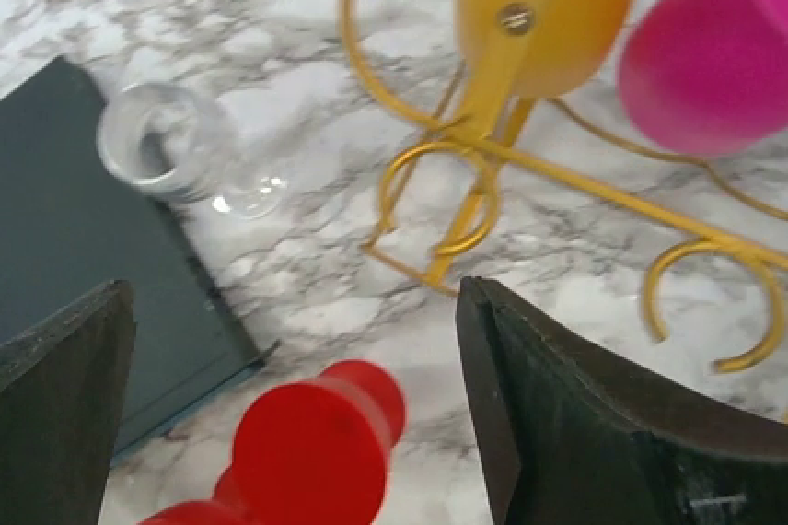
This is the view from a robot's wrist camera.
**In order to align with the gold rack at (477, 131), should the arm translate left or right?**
Right.

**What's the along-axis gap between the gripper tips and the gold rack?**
6.8 centimeters.

